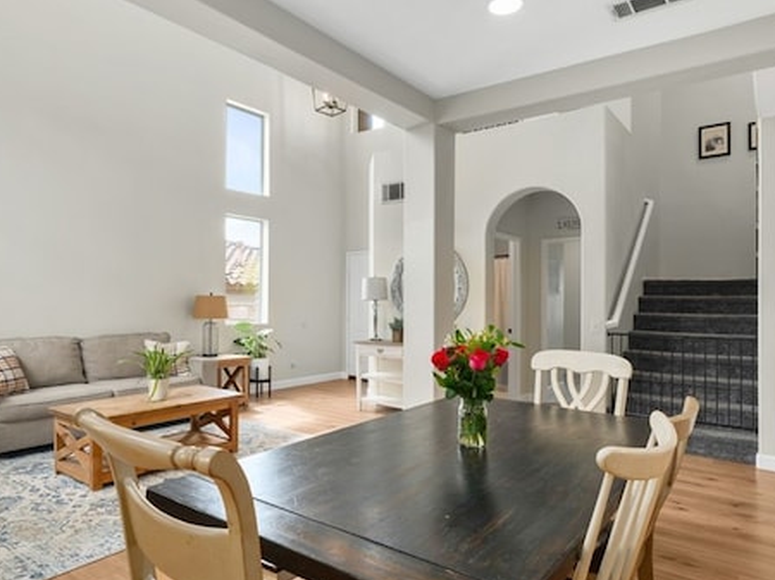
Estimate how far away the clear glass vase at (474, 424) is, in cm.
177.0
